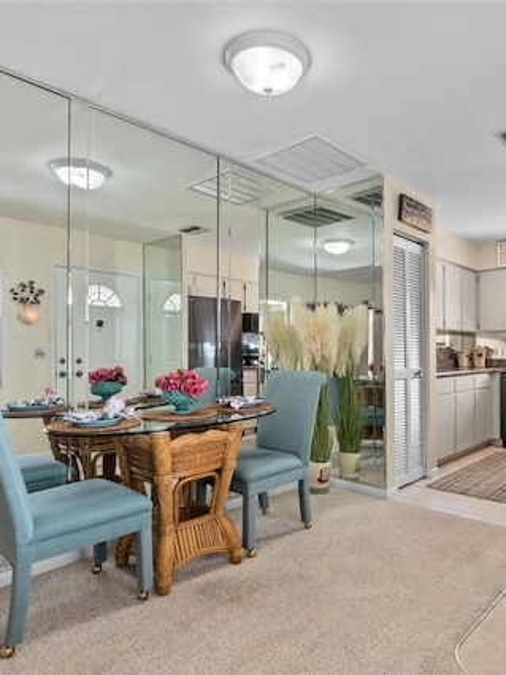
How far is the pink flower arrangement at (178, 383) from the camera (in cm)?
267.8
